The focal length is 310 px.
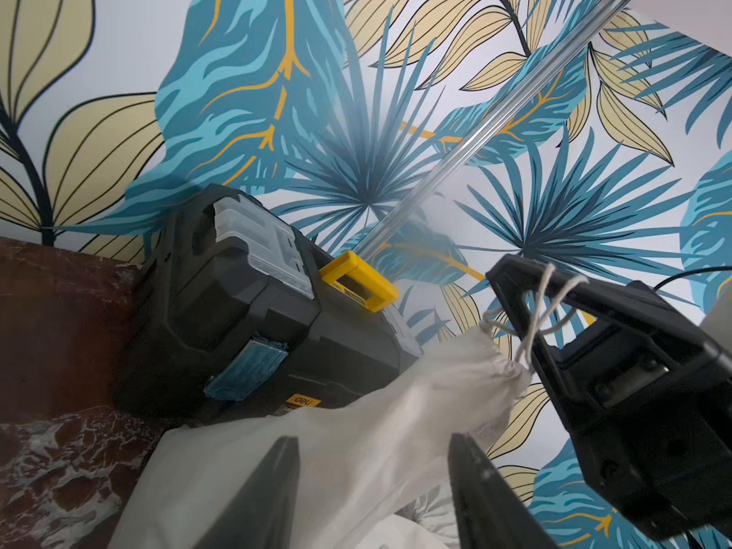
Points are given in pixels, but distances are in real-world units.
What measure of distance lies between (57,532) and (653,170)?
0.926m

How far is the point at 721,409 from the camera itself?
11.6 cm

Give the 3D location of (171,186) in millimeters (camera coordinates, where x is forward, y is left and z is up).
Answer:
(400, 249, 106)

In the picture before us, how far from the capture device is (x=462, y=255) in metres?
0.716

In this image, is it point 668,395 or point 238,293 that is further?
point 238,293

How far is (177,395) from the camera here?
0.970 ft

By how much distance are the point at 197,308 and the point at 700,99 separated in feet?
2.944

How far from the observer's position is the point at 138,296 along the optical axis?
14.55 inches

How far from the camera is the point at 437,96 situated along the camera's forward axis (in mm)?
580

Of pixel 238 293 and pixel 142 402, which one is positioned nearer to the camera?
pixel 238 293

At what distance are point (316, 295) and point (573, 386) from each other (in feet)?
0.850

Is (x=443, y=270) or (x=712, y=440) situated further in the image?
(x=443, y=270)

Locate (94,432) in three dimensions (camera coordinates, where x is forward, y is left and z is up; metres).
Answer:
(0.273, 0.236, -0.128)

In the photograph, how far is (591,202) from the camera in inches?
24.39

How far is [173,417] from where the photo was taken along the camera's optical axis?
322mm

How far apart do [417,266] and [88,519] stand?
650mm

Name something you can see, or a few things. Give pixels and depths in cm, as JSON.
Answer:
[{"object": "white drawstring", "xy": [535, 320], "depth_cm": 14.3}, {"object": "black toolbox", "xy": [243, 304], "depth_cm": 26.3}]

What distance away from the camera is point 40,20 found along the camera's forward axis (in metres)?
0.244
